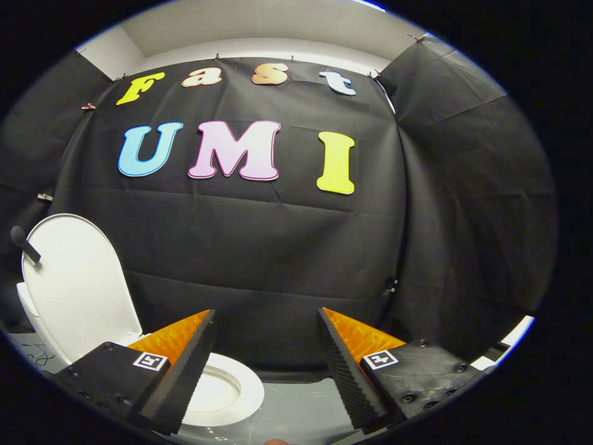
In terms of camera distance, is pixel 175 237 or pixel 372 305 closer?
pixel 175 237

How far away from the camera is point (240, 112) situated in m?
0.729

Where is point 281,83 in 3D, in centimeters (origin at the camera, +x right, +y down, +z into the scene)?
(-3.9, -80.5, 78.2)

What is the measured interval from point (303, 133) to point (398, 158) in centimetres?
44.5

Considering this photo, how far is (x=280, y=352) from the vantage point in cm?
64.1

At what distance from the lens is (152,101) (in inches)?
27.26

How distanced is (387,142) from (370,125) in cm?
12.1

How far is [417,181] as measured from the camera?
0.733 metres

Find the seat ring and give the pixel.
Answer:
(243, 387)

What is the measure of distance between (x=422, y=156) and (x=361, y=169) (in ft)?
1.001

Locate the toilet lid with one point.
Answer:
[75, 284]

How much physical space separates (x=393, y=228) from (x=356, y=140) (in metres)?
0.448

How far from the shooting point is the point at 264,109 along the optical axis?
2.441 feet

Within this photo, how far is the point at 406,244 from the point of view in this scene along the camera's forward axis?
764 mm

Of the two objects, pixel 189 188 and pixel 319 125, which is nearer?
pixel 189 188

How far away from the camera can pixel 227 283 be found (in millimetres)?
646

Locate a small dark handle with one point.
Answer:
(24,243)

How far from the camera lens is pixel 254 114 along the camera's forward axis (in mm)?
734

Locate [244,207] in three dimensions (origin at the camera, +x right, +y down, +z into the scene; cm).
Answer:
(-17.9, -5.9, 68.3)

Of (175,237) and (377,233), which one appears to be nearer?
(175,237)
